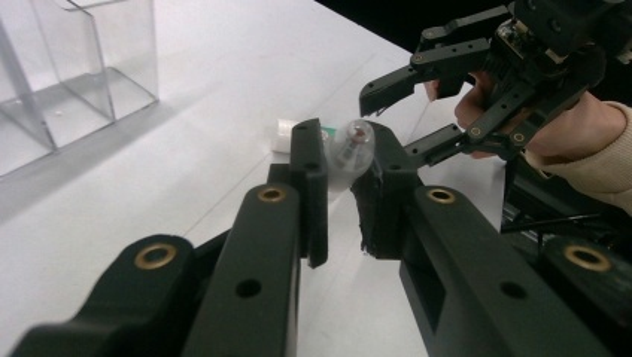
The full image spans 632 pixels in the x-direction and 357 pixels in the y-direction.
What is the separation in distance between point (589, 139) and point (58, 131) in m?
0.37

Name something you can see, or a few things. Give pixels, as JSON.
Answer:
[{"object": "thin clear pen-like syringe", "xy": [354, 146]}, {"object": "clear two-compartment box", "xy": [66, 82]}]

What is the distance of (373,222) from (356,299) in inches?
5.18

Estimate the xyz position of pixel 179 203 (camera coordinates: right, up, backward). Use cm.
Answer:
(-8.6, -1.6, -20.7)

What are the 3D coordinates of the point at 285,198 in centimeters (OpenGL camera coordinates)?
(-0.7, -0.5, -7.7)

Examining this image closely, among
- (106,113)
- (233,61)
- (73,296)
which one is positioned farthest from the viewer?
(233,61)

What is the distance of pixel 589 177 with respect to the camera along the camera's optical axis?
270 millimetres

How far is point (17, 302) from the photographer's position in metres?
0.15

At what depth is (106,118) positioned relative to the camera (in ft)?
0.73

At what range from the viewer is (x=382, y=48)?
0.45 metres

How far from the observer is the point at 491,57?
0.21m

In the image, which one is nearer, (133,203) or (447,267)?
(447,267)

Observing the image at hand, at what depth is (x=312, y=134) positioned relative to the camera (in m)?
0.10

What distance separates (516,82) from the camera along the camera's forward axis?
0.657ft

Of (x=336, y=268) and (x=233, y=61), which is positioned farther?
(x=233, y=61)

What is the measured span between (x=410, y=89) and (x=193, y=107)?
6.72 inches

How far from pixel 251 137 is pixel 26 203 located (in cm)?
14.6

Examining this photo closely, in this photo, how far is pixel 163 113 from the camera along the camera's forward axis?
0.820ft
